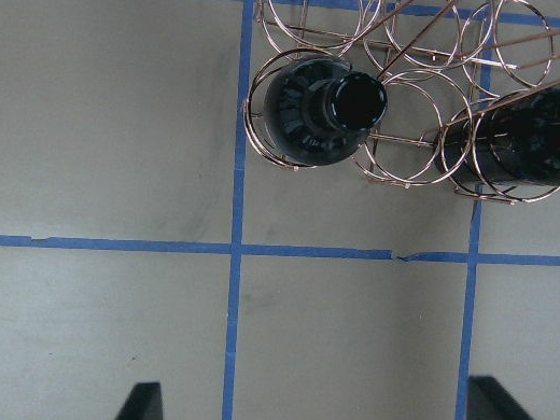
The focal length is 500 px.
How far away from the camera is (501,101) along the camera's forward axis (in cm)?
34.6

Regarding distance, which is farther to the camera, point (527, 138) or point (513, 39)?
point (513, 39)

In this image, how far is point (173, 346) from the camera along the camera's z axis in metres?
0.482

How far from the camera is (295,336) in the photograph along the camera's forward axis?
1.616 feet

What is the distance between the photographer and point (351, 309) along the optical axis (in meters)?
0.496

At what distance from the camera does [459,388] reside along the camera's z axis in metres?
0.513

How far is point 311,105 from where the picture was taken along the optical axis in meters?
0.276

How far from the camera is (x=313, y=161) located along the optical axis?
0.321m

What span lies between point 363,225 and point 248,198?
11.6 centimetres

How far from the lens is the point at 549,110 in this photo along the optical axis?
324 millimetres

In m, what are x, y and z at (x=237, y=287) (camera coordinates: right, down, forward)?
(-0.041, 0.075, 0.483)

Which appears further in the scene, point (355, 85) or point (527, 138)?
point (527, 138)

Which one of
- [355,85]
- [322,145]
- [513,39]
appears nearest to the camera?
[355,85]

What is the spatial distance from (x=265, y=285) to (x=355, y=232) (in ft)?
0.338

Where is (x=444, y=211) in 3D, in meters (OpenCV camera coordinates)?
(0.163, 0.002, 0.497)

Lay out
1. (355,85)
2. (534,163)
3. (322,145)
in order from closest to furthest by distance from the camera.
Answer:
(355,85) < (322,145) < (534,163)

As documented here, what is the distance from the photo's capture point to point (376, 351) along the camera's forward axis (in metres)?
0.502

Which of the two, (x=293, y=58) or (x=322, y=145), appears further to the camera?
(x=293, y=58)

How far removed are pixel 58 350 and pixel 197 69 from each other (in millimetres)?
296

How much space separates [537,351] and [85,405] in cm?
45.7

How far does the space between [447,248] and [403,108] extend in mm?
146

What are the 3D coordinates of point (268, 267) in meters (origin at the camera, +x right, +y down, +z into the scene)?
(-0.011, 0.056, 0.484)

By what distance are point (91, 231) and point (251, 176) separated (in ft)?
0.521
